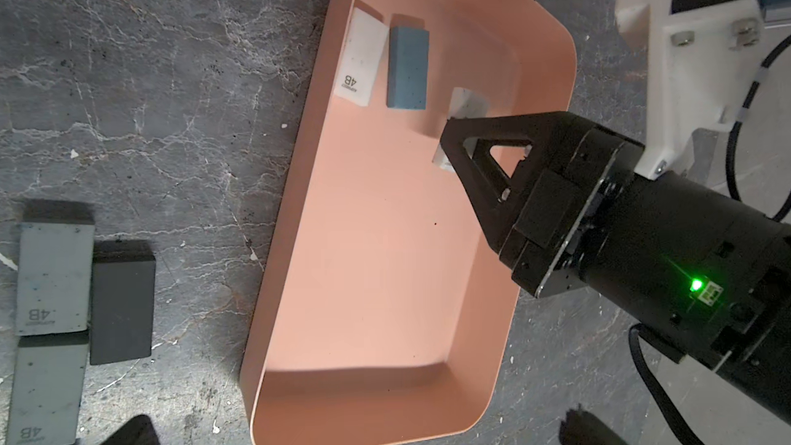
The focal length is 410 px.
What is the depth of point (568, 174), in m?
0.154
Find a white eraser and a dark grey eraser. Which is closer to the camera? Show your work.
White eraser: at (365, 43), depth ≈ 22.7 cm
Dark grey eraser: at (124, 276), depth ≈ 18.2 cm
Comparison: 18.2 < 22.7
Closer: dark grey eraser
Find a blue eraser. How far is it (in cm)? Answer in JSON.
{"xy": [407, 38], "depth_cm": 24.0}
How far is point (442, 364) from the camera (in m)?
0.319
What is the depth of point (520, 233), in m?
0.165
